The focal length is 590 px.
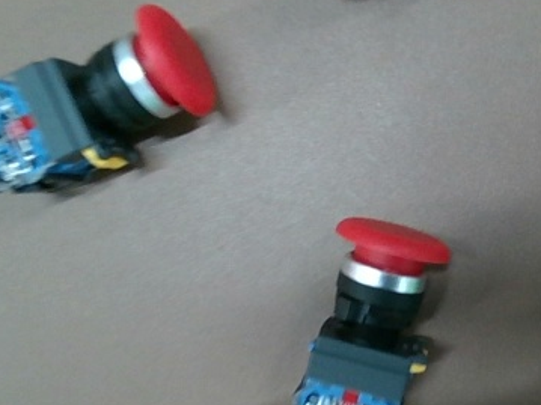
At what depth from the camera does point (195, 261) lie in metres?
0.225

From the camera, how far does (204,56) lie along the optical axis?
8.82 inches

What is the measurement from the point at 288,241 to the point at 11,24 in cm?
13.2

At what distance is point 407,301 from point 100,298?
12.0 cm

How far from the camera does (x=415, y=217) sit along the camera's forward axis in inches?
8.16

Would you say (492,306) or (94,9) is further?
(94,9)

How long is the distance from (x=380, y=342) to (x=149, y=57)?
11.6cm

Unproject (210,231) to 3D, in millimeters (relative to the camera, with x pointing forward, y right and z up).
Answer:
(224, -22, -11)

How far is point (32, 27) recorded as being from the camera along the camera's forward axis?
23.9 centimetres

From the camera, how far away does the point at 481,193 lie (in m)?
0.202

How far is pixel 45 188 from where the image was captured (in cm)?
22.5

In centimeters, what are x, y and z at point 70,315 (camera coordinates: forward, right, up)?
(23.6, -7.6, -4.4)

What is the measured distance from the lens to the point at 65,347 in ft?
0.775

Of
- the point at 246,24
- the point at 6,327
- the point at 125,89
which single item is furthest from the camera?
the point at 6,327

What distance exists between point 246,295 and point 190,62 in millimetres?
85

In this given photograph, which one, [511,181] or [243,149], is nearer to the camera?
[511,181]

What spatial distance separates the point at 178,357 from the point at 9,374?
6.9 centimetres

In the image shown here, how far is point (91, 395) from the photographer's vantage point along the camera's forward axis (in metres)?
0.234

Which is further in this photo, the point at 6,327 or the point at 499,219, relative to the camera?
the point at 6,327

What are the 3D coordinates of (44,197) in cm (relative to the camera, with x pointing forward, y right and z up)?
(23.8, -8.5, 0.1)

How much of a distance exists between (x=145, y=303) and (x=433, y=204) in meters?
0.115

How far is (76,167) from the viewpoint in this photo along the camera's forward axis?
216mm

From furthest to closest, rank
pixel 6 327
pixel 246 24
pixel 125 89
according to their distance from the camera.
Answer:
pixel 6 327
pixel 246 24
pixel 125 89
